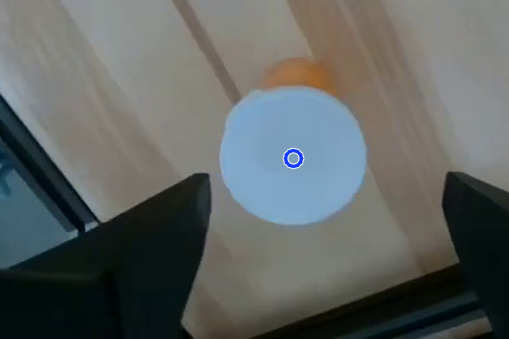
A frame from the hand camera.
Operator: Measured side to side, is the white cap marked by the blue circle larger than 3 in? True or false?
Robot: False.
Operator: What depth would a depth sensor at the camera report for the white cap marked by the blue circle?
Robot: In camera coordinates, the white cap marked by the blue circle has a depth of 4.6 in.
